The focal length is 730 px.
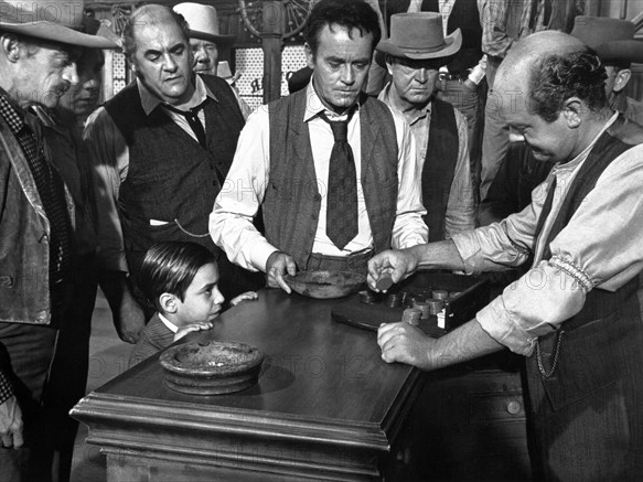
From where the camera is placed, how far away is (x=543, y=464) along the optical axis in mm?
2284

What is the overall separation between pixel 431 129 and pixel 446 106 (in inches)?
7.4

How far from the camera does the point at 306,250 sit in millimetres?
3166

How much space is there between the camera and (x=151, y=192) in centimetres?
361

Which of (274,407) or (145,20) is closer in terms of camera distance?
(274,407)

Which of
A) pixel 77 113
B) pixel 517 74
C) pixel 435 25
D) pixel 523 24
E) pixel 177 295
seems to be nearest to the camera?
pixel 517 74

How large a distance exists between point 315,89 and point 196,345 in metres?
1.59

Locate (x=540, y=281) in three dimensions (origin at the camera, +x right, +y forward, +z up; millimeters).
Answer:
(601, 1995, -112)

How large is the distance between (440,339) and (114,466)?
94cm

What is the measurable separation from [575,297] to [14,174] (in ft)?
5.85

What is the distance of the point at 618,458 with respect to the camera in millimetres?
2106

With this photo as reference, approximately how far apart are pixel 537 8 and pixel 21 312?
4.64m

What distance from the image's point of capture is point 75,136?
3.33 m

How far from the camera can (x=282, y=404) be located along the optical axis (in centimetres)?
176

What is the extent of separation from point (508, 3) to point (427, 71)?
5.85 ft

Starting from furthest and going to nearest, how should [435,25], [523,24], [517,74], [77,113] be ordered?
1. [523,24]
2. [435,25]
3. [77,113]
4. [517,74]

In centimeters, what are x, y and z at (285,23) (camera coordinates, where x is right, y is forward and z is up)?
(-43, 871, 260)

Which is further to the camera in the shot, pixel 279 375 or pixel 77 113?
pixel 77 113

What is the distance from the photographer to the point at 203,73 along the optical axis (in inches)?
165

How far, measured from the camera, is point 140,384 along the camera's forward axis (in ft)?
6.15

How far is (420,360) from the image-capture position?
80.7 inches

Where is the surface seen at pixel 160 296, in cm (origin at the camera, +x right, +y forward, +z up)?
(-63, 285, -22)

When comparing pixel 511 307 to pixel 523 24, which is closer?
pixel 511 307
